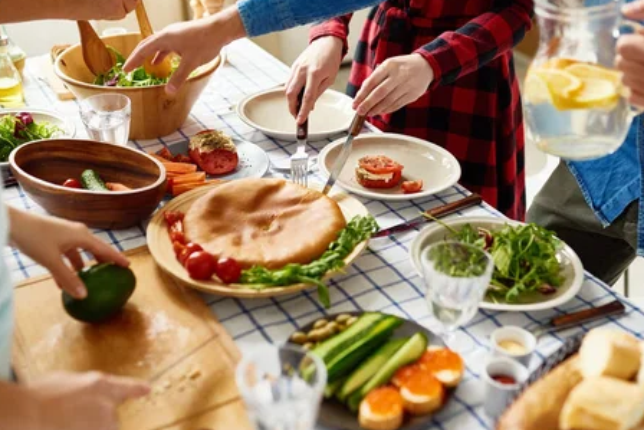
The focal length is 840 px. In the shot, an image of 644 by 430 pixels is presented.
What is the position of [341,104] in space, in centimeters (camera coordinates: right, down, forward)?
(5, -27, 203)

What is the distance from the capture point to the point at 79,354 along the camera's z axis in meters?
1.22

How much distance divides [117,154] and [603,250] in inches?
41.8

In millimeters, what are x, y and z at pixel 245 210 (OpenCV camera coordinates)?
(-141, -8, 1533)

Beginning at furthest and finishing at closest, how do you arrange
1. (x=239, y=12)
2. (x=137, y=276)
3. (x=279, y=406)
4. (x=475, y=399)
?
1. (x=239, y=12)
2. (x=137, y=276)
3. (x=475, y=399)
4. (x=279, y=406)

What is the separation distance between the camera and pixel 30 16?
1743 millimetres

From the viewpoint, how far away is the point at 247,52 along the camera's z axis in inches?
94.3

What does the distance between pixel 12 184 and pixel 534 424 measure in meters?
1.19

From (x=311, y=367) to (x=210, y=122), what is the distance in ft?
3.53

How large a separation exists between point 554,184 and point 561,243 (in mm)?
468

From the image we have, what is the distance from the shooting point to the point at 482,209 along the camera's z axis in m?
1.62

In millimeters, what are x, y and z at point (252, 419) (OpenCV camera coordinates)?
(-84, 246, 1012)

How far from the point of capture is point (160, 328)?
4.18ft

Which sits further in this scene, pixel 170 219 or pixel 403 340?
pixel 170 219

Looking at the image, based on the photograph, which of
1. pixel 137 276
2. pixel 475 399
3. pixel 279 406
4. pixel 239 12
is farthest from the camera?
pixel 239 12

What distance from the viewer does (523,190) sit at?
91.1 inches

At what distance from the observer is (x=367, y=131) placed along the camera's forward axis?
6.32 ft

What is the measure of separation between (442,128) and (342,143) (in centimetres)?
38

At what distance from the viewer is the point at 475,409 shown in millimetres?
1139

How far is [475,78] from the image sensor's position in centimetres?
203

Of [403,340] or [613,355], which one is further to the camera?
[403,340]

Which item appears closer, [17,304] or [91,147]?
[17,304]

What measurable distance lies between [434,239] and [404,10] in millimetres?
766
